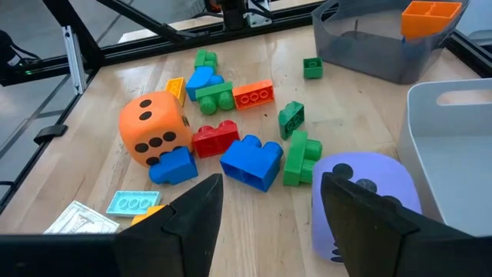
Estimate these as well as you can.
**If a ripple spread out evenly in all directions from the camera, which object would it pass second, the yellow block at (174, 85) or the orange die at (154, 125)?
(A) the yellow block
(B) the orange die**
(A) the yellow block

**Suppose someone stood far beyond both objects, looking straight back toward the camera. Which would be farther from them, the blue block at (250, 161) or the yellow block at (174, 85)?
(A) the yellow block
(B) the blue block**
(B) the blue block

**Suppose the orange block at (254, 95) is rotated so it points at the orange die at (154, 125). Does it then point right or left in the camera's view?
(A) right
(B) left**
(B) left

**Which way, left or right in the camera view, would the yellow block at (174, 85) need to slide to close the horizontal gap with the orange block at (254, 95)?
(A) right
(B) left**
(A) right

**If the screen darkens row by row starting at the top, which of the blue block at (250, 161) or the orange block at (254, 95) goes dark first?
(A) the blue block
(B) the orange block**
(B) the orange block

